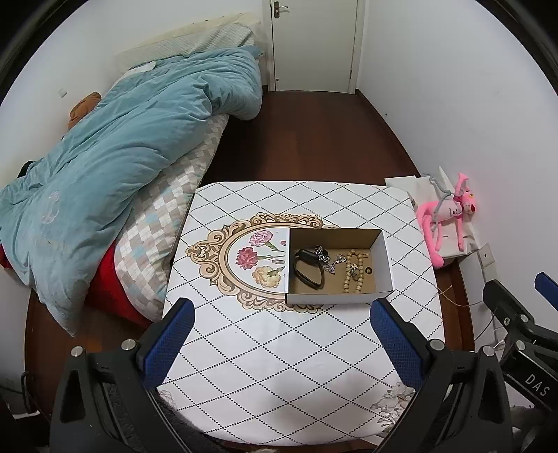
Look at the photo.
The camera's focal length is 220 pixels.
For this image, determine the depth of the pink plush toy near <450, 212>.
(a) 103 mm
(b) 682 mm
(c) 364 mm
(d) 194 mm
b
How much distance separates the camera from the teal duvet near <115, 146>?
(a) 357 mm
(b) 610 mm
a
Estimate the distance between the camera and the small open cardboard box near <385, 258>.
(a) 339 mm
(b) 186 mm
a
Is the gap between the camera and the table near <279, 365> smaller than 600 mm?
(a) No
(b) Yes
b
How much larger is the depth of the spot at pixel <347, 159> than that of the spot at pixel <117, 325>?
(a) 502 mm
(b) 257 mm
a
